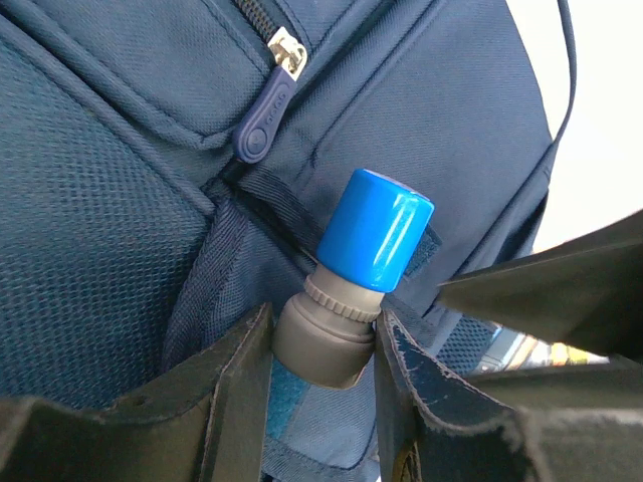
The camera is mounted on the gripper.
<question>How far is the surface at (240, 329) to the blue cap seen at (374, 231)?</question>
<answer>4.6 cm.</answer>
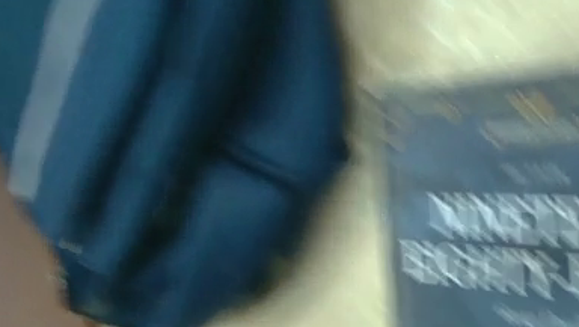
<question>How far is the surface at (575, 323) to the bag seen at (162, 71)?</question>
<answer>20.7 cm.</answer>
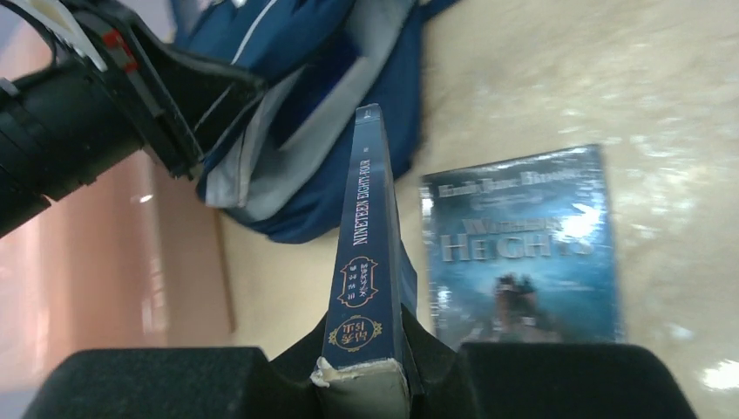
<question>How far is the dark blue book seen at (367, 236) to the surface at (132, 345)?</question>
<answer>41.2 cm.</answer>
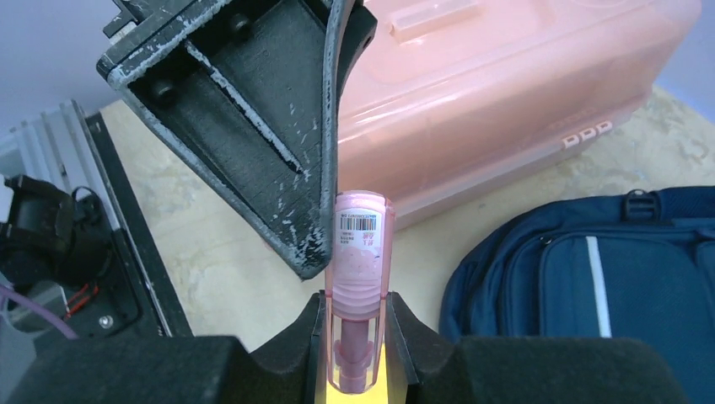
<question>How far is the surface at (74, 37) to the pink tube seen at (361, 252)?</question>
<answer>60.5 cm.</answer>
